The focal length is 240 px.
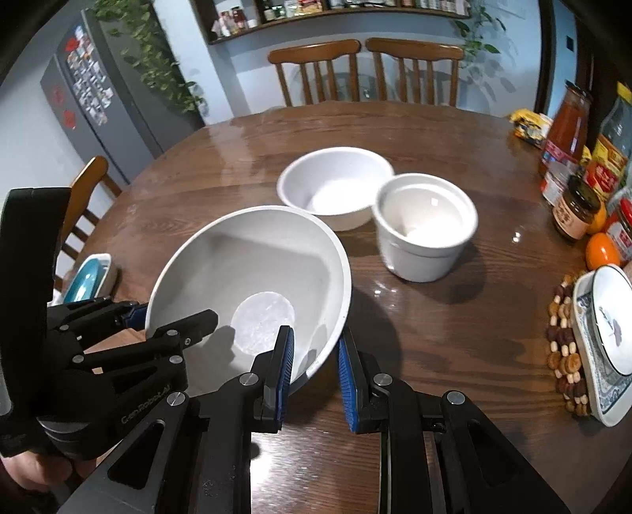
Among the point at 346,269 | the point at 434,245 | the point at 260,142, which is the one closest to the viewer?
the point at 346,269

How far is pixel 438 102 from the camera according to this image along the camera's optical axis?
0.902 m

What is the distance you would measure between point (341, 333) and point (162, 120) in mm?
1422

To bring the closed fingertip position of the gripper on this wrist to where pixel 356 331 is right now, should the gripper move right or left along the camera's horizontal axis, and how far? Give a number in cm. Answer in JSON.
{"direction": "right", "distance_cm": 3.3}

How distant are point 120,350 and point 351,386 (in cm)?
11.1

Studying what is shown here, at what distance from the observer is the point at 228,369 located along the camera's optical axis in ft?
0.505

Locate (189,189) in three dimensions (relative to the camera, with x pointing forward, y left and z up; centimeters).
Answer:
(36.9, 21.6, 14.2)

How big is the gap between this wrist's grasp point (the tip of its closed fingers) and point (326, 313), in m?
0.018

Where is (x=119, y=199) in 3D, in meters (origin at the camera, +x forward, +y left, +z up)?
(0.471, 0.514, 0.190)

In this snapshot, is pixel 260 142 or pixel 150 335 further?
pixel 260 142

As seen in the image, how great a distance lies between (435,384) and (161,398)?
6.86 inches

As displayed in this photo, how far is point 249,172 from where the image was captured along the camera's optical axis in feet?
1.147

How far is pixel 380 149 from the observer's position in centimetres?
31.9

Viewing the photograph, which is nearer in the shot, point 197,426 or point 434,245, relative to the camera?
point 197,426

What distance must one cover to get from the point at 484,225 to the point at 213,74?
140.7 cm

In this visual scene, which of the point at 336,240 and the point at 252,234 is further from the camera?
the point at 252,234

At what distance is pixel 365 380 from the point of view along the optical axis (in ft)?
0.265

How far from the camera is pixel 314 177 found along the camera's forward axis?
0.266 m

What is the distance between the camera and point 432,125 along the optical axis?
0.346 metres

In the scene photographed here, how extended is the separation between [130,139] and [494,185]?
1438mm

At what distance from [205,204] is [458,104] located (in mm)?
1328

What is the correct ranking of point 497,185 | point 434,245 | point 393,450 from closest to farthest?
point 393,450, point 434,245, point 497,185

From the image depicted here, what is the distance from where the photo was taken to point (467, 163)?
0.901 ft

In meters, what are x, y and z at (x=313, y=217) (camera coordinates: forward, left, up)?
(0.150, 0.000, 0.034)

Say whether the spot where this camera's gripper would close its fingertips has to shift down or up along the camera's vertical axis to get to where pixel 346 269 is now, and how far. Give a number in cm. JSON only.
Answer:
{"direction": "up", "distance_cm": 3.7}

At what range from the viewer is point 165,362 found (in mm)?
97

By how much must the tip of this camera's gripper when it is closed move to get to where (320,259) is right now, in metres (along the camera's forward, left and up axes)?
(0.026, -0.003, 0.044)
